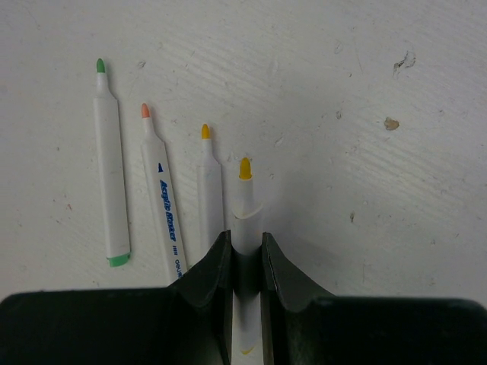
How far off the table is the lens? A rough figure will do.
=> It's 0.15 m up.
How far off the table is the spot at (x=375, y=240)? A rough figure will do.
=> Its height is 0.00 m.
